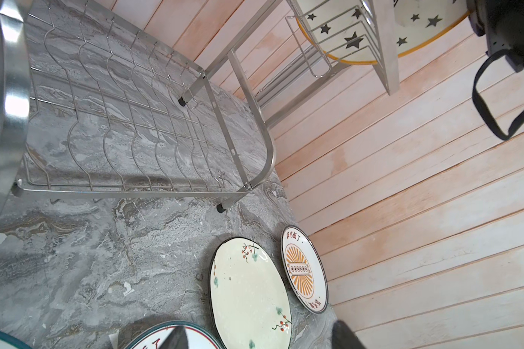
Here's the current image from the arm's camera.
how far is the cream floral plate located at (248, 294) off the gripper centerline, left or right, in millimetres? 21 mm left
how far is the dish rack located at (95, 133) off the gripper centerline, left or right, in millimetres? 214 mm left
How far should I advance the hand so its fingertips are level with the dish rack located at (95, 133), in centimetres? Roughly 26.2 cm
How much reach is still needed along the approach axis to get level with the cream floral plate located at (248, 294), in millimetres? Roughly 240 mm
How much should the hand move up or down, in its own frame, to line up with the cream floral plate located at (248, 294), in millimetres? 246 mm down
